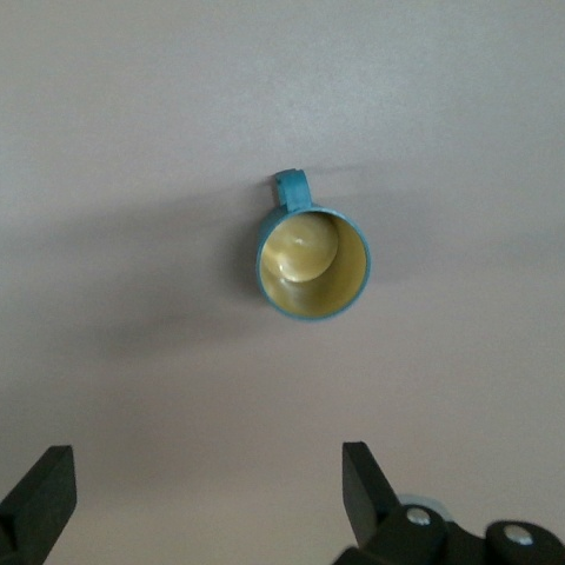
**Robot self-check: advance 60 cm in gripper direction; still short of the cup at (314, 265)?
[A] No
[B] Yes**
A

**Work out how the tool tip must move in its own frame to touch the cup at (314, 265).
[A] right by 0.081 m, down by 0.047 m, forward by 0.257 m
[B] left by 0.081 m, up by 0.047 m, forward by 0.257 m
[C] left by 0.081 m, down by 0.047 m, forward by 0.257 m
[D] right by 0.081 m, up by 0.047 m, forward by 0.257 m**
D

